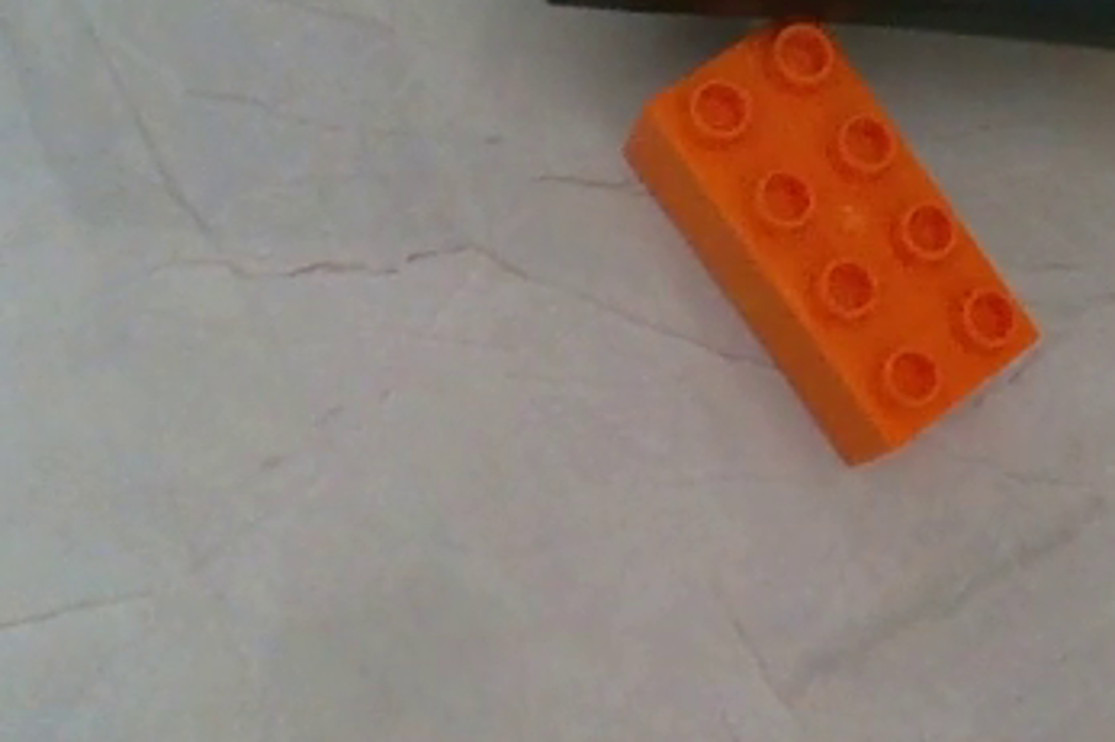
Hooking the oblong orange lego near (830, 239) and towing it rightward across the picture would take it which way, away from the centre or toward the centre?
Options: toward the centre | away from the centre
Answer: away from the centre
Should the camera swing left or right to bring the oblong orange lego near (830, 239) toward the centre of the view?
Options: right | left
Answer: right
